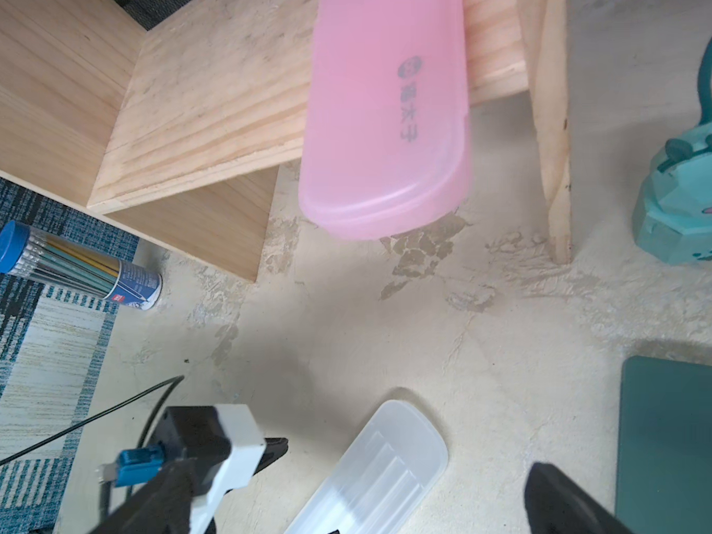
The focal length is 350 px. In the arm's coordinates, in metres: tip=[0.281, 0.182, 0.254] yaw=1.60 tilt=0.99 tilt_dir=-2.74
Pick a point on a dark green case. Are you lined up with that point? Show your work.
Dark green case: at (694, 475)
Spot straight below the gripper: (504, 468)
Offset right in the picture ~ 0.115 m
Offset up in the picture ~ -0.001 m
Picture right, in the arm's axes = (cos(yaw), sin(yaw)) = (cos(1.60), sin(1.60)) = (-0.029, 1.000)
Picture up, in the arm's axes = (-sin(yaw), cos(yaw)) = (-1.000, -0.029)
Move = offset right * picture right + offset up * picture up = 0.115 * (-0.029, 1.000) + (-0.001) * (-1.000, -0.029) = (-0.002, 0.115) m
New position = tip + move = (0.281, 0.182) + (-0.002, 0.115) = (0.279, 0.297) m
Distance to move = sqrt((-0.002)**2 + 0.115**2) = 0.115 m
Lined up (within 0.02 m)? 0.115 >= 0.02, so no
